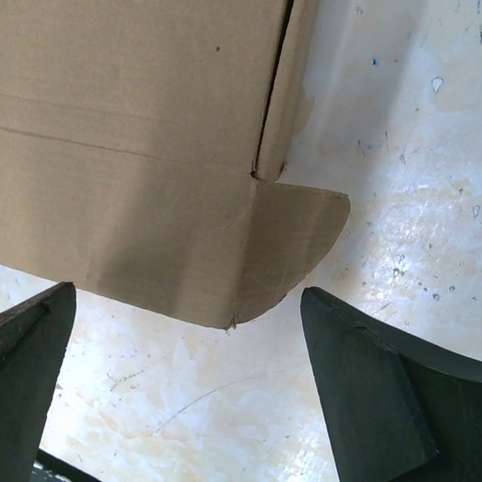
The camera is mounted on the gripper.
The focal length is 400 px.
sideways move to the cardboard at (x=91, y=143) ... left by 33 mm
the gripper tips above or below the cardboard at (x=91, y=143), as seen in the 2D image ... below
